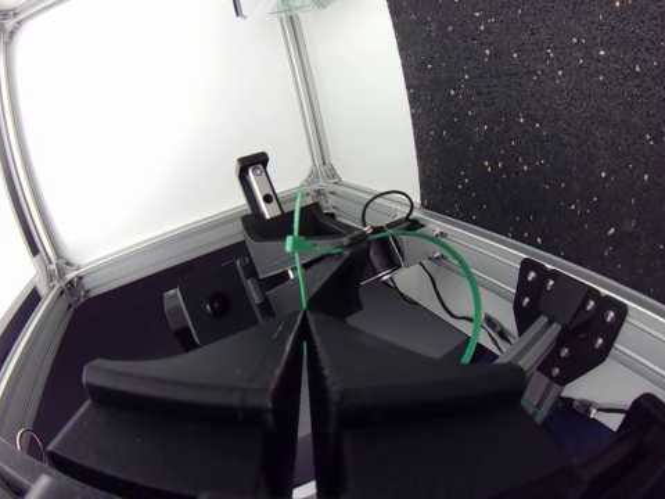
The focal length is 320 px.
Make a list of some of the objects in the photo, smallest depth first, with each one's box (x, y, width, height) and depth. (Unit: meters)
- aluminum frame: [71, 189, 252, 108]; 0.751 m
- aluminum frame: [280, 14, 61, 172]; 0.812 m

